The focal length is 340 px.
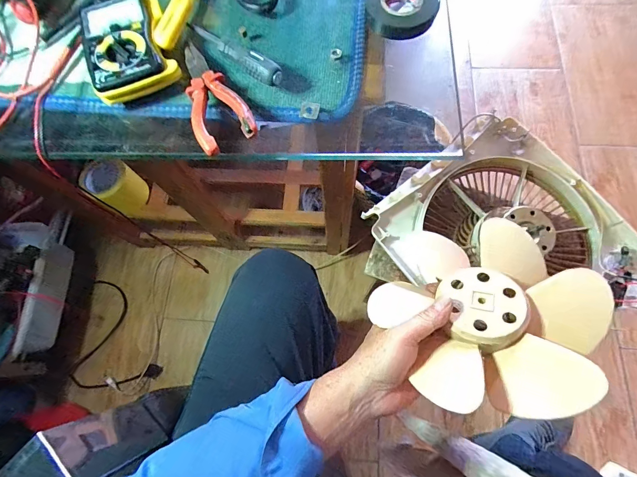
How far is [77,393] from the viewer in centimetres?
87.5

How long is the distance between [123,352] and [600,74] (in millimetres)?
1733

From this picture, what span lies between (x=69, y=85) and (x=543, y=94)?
127.6cm

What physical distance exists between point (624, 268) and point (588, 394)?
0.341m

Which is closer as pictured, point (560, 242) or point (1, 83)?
point (1, 83)

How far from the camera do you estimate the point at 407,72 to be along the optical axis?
105.5 centimetres

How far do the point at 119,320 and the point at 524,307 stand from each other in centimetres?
97.6

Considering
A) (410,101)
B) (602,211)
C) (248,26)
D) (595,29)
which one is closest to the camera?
(248,26)

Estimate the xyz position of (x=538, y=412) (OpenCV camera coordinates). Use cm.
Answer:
(19.5, 15.4, 29.8)

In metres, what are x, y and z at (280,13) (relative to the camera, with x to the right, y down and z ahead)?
(-0.041, -0.245, 0.368)

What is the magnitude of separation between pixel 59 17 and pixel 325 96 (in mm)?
316

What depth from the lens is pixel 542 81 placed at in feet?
3.628

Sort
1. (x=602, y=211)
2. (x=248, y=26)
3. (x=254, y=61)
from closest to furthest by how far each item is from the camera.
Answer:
1. (x=254, y=61)
2. (x=248, y=26)
3. (x=602, y=211)

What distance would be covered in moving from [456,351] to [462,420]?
2.073 feet

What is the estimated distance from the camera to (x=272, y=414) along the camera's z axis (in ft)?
1.060

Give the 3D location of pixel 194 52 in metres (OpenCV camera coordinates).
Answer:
(-0.123, -0.185, 0.335)

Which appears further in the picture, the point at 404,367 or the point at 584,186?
the point at 584,186

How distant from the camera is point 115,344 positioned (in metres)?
0.928

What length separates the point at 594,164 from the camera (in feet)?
3.394

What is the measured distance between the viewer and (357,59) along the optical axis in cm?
34.2

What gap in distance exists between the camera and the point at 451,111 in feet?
3.403

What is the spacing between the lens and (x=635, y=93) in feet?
3.641

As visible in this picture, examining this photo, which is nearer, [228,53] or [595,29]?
[228,53]
